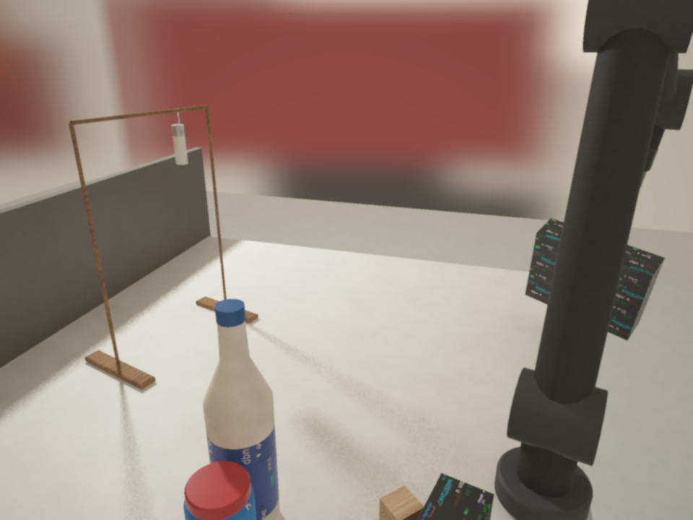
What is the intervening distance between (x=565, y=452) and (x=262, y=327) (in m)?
0.651

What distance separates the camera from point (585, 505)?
616 millimetres

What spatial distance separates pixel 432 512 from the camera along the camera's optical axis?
0.559m

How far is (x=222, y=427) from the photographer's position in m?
0.529

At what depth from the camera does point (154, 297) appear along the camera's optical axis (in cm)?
119.3

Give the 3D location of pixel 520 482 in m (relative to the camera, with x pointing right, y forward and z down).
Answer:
(0.221, 0.647, 0.282)

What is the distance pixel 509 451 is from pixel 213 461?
395 millimetres

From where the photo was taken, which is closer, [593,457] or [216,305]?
[216,305]

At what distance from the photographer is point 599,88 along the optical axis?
532 millimetres

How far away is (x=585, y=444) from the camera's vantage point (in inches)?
22.27

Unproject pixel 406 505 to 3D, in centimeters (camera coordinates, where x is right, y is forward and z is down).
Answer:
(7.2, 60.8, 29.3)

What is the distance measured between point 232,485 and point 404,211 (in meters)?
4.565

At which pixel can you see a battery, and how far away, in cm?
(180,144), 92.1 cm

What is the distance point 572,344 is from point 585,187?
0.174 metres

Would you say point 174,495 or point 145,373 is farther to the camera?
point 145,373

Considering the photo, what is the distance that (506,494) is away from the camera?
0.638 m

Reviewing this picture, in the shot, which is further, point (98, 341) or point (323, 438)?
point (98, 341)

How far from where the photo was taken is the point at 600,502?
5.879ft
